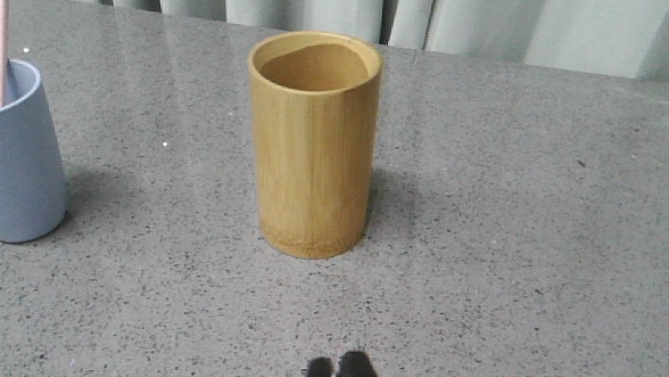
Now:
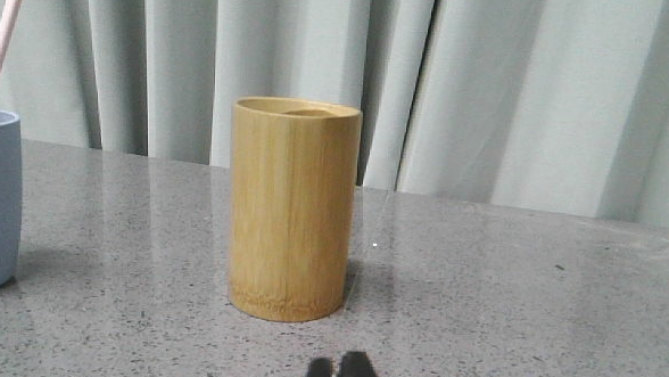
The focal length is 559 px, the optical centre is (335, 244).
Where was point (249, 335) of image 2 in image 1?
[281, 277]
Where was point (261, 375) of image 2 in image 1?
[293, 324]
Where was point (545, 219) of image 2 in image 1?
[580, 85]
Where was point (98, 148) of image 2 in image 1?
[109, 4]
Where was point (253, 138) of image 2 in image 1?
[272, 110]
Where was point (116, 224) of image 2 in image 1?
[145, 130]
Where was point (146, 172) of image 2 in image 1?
[163, 42]
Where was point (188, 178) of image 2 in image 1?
[206, 48]
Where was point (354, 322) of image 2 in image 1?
[374, 256]
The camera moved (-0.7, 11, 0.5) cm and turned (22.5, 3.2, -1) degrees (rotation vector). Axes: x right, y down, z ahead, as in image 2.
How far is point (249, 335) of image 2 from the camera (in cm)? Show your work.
In image 1: (281, 277)
Lens distortion: small
Without the rotation = (281, 277) rotated by (-22.5, -3.2, 1) degrees = (238, 515)
Parallax in y = 515 - 335 = 180 px
Pixels from centre = 515 - 244 = 271 px
Depth = (focal length · move down - pixels from centre · move ahead) / parallax = (559 · 11 - 271 · 0.5) / 180 = (6149 - 135.5) / 180 = 6013.5 / 180 = 33.4 cm
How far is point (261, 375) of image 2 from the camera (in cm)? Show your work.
In image 1: (293, 324)
Lens distortion: small
Without the rotation = (293, 324) rotated by (-22.5, -3.2, 1) degrees = (248, 575)
Parallax in y = 575 - 375 = 200 px
Pixels from centre = 575 - 244 = 331 px
Depth = (focal length · move down - pixels from centre · move ahead) / parallax = (559 · 11 - 331 · 0.5) / 200 = (6149 - 165.5) / 200 = 5983.5 / 200 = 29.9 cm
